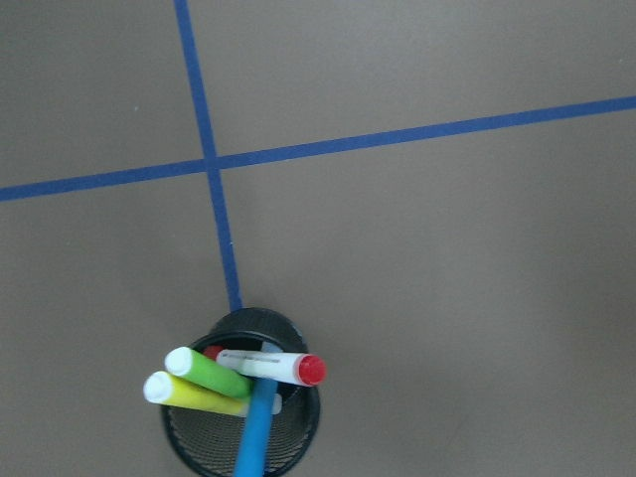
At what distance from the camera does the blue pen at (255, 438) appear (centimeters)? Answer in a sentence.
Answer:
The distance from the camera to the blue pen at (255, 438) is 27.1 cm.
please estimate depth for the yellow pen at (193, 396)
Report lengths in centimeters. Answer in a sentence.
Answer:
The distance from the camera to the yellow pen at (193, 396) is 25.3 cm.
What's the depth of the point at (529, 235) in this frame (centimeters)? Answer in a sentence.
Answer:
Relative to the camera, the point at (529, 235) sits at a depth of 36.2 cm.
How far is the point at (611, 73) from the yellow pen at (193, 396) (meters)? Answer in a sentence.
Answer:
The distance from the point at (611, 73) to the yellow pen at (193, 396) is 0.388 m.
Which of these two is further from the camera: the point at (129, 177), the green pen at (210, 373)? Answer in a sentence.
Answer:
For the point at (129, 177) versus the green pen at (210, 373), the deeper object is the point at (129, 177).
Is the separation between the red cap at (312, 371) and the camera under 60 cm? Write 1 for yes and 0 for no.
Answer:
1
